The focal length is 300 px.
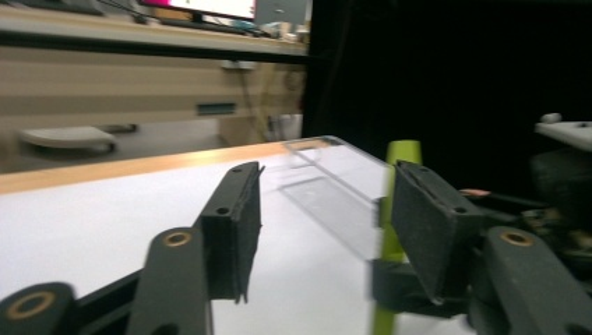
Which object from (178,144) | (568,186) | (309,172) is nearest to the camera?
(568,186)

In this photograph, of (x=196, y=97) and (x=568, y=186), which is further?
(x=196, y=97)

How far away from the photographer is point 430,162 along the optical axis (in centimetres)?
127.9

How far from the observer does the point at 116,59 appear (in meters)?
1.224

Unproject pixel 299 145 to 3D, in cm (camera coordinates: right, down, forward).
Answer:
(0.6, -4.8, 67.0)

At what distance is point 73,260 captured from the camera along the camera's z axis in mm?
283

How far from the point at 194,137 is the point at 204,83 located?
75.8cm

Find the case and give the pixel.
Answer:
(404,151)

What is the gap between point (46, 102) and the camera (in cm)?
116.2

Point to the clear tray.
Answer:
(328,194)

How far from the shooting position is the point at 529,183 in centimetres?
100.4

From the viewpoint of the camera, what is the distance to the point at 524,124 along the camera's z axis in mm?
990

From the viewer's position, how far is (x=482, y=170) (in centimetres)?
111.5

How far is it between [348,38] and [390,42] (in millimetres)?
186

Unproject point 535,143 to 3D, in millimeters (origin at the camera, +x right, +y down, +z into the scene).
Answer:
(775, -80, 975)

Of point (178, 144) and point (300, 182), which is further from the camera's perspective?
point (178, 144)

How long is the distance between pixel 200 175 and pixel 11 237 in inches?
8.65

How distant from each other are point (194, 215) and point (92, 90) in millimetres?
1172

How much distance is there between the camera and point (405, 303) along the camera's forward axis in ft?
0.463
